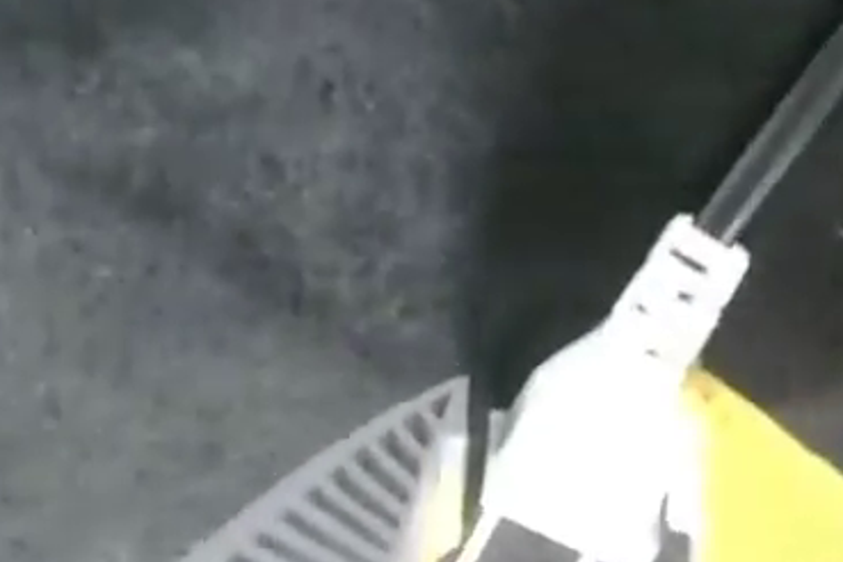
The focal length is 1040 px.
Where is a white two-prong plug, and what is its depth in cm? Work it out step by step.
Location: (597, 446)
Endpoints: (561, 542), (680, 216)
Size in the image = √((680 − 561)² + (542 − 216)²) = 347 px
True size ≈ 3.8 cm
Distance = focal length × true size ÷ size in the image = 1040 × 3.8 ÷ 347 = 11.4 cm
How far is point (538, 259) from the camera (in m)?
0.118
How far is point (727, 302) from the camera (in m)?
0.121
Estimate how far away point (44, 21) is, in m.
0.104
